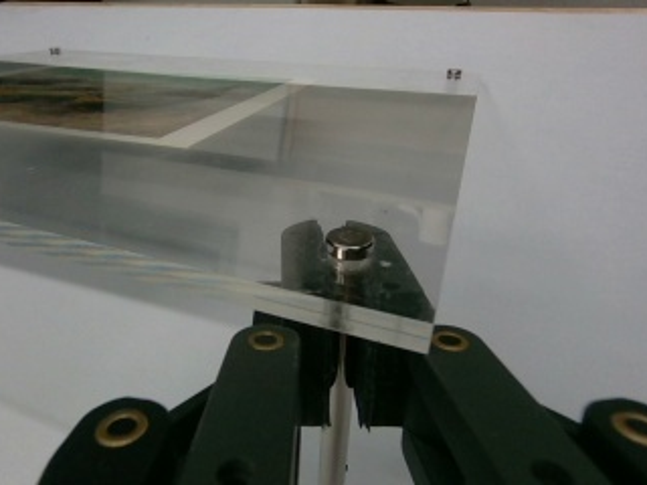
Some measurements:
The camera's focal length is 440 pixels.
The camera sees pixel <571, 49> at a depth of 27.9 cm.
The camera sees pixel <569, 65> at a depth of 26.7 cm.
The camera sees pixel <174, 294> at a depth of 17.9 cm.
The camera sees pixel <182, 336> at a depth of 16.5 cm.
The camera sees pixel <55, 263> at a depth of 19.6 cm.
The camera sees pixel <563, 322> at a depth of 15.9 cm.
